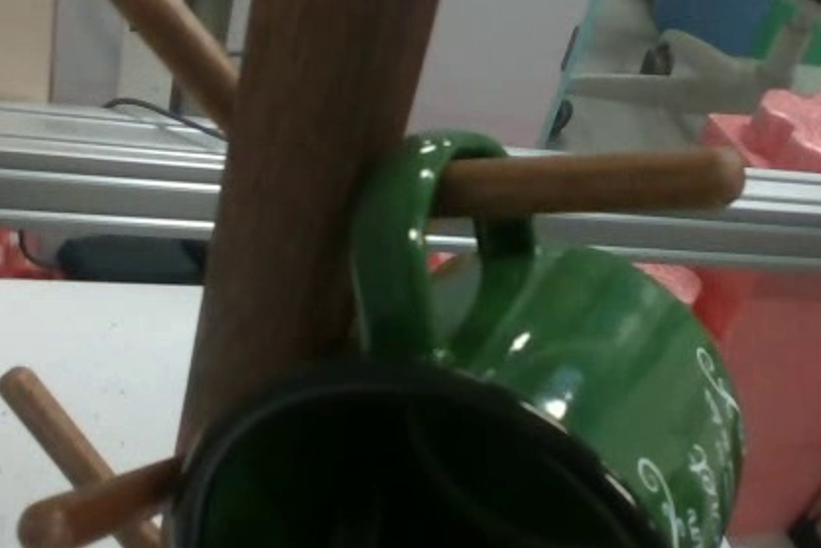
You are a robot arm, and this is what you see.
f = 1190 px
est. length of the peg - 4.9 cm.
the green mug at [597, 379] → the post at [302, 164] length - 5.9 cm.
